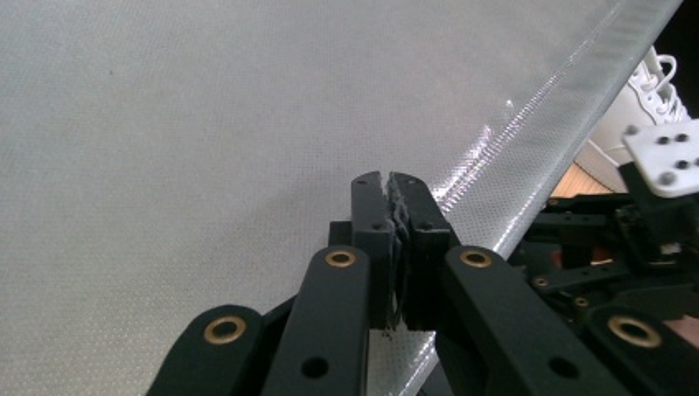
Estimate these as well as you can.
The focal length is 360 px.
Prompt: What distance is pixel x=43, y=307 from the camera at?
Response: about 0.102 m

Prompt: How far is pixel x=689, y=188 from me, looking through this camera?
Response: about 0.165 m

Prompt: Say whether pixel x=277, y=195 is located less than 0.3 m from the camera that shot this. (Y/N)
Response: Y

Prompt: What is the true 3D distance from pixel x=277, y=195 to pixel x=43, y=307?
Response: about 0.080 m

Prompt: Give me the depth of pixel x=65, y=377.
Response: about 0.098 m

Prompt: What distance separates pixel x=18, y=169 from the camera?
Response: about 0.128 m

